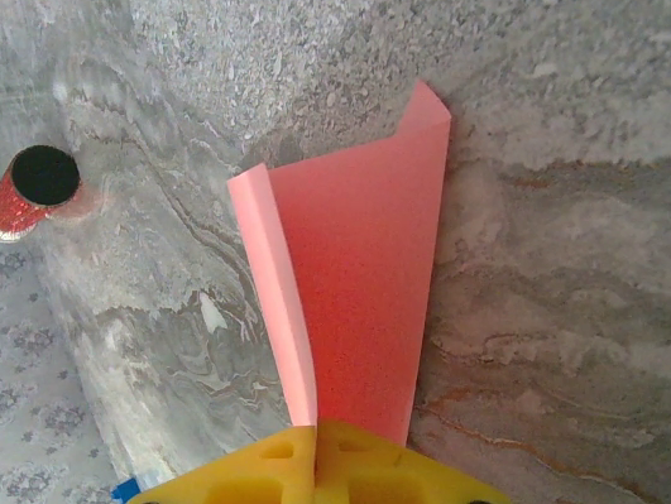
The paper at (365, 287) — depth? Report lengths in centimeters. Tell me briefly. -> In camera coordinates, the paper at (365, 287) has a depth of 10.0 centimeters.
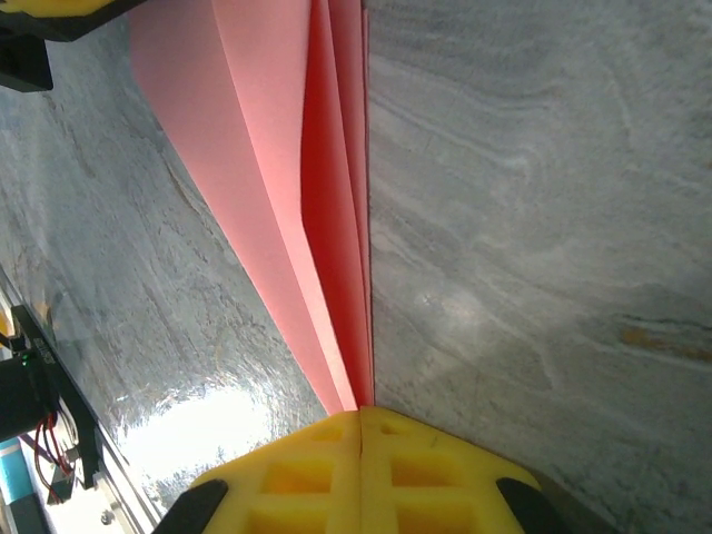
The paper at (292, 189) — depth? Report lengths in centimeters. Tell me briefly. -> In camera coordinates, the paper at (292, 189) has a depth of 9.8 centimeters.
